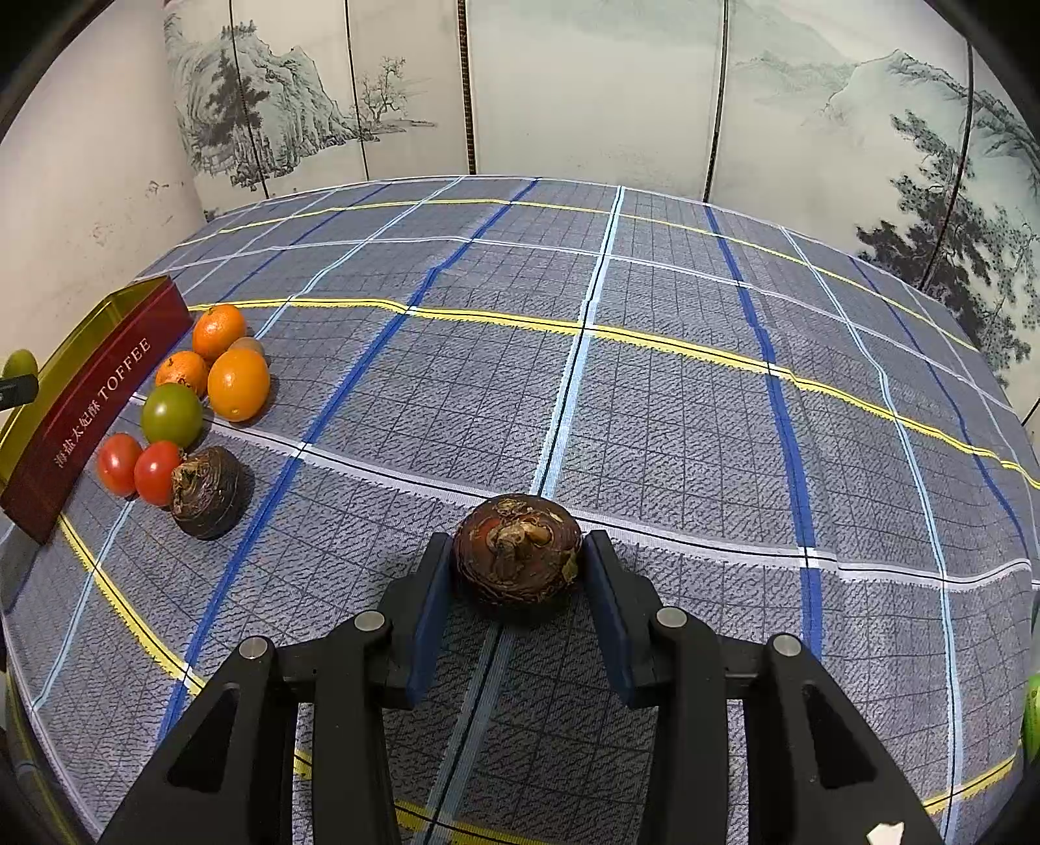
Operator: Find the distance between the brown bulb and the camera. [metres] Answer in a sentence.
Robot: It's about 0.104 m away.
Operator: gripper aperture needed for the brown bulb (metres)? Tell me briefly.
Robot: About 0.036 m across.
Operator: How far does the camera sit from the counter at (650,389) (metres)? Tell me briefly.
Robot: About 0.174 m.
Operator: how far away is the counter from the brown bulb at (516,551)
[metres] Tell me briefly.
Robot: Just about 0.108 m.
